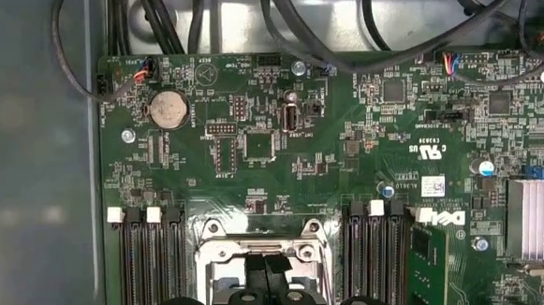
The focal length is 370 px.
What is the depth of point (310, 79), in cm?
20.3
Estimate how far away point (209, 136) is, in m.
0.21
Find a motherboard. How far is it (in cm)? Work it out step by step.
Pixel: (392, 181)
Edges: (102, 190), (536, 201)
Size in pixels = sqrt((536 - 102)^2 + (201 - 190)^2) = 434 px
Actual size: about 23.4 cm
Distance from the camera = focal length * actual size / size in pixels = 370 * 23.4 / 434 = 19.9 cm
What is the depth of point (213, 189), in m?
0.21
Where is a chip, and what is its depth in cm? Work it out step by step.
Pixel: (499, 97)
Edges: (499, 91), (499, 114)
Size in pixels = 114 - 91 = 23 px
Actual size: about 1.3 cm
Distance from the camera = focal length * actual size / size in pixels = 370 * 1.3 / 23 = 20.9 cm
